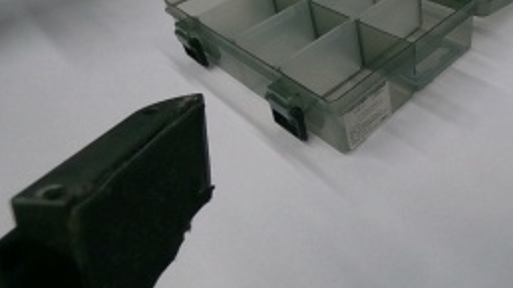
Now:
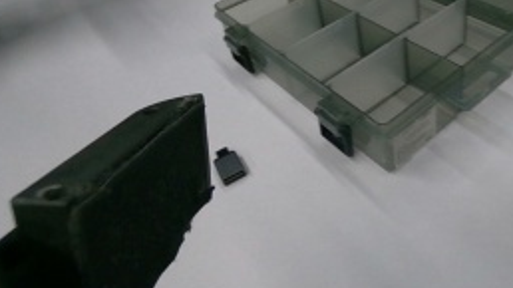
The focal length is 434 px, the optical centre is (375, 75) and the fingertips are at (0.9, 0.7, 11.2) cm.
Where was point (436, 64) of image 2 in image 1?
[392, 47]
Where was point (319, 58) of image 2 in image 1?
[270, 44]
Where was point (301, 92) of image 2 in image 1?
[255, 81]
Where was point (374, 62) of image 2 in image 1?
[326, 44]
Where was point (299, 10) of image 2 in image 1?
[252, 1]
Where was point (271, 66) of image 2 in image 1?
[224, 57]
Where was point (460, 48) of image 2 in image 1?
[416, 32]
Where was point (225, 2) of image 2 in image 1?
out of view
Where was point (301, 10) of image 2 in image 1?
[254, 0]
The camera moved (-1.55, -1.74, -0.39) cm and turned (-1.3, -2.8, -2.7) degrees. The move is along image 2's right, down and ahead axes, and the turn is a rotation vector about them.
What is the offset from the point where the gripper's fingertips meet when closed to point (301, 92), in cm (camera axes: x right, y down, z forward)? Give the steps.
In image 1: (255, 81)
Lens distortion: small
Without the rotation = (255, 81) rotated by (1.3, 2.8, 2.7) degrees = (278, 66)
Parallax in y = 66 - 92 = -26 px
Pixels from centre = 66 - 75 = -9 px
Depth = (focal length · move down - pixels from centre · move ahead) / parallax = (434 · (-1.74) - (-9) · (-0.39)) / (-26) = (-755.16 - 3.51) / (-26) = -758.67 / (-26) = 29.2 cm
Right of the camera = (x - centre x) · depth / focal length = (301 - 375) · 29.2 / 434 = -5.0 cm
Down from the camera = (y - centre y) · depth / focal length = (92 - 75) · 29.2 / 434 = 1.1 cm
Offset = (right, down, depth) - fingertips = (-5.0, 1.1, 29.2) - (0.9, 0.7, 11.2) = (-5.9, 0.4, 18.0) cm
Between the fingers? no
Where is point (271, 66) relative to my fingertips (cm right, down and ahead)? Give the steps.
In image 1: (224, 57)
Lens distortion: small
Without the rotation = (224, 57) rotated by (1.3, 2.8, 2.7) degrees = (248, 41)
Parallax in y = 41 - 66 = -25 px
Pixels from centre = 41 - 75 = -34 px
Depth = (focal length · move down - pixels from centre · move ahead) / parallax = (434 · (-1.74) - (-34) · (-0.39)) / (-25) = (-755.16 - 13.26) / (-25) = -768.42 / (-25) = 30.7 cm
Right of the camera = (x - centre x) · depth / focal length = (271 - 375) · 30.7 / 434 = -7.4 cm
Down from the camera = (y - centre y) · depth / focal length = (66 - 75) · 30.7 / 434 = -0.6 cm
Offset = (right, down, depth) - fingertips = (-7.4, -0.6, 30.7) - (0.9, 0.7, 11.2) = (-8.3, -1.3, 19.5) cm
Between the fingers? no
